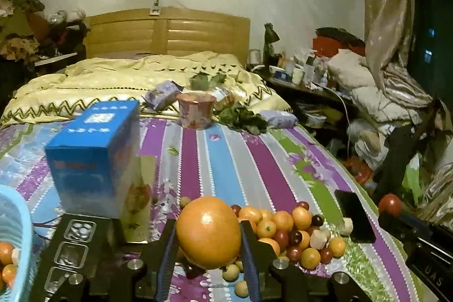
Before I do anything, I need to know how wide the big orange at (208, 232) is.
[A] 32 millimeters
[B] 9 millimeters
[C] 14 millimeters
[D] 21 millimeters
[A] 32 millimeters
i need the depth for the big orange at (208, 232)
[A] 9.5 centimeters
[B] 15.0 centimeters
[A] 9.5 centimeters
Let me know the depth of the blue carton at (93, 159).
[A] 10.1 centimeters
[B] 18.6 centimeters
[B] 18.6 centimeters
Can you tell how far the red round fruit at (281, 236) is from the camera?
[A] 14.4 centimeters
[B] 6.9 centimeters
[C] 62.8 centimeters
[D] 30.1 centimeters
[D] 30.1 centimeters
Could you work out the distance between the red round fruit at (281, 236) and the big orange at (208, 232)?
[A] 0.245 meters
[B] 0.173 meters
[A] 0.245 meters
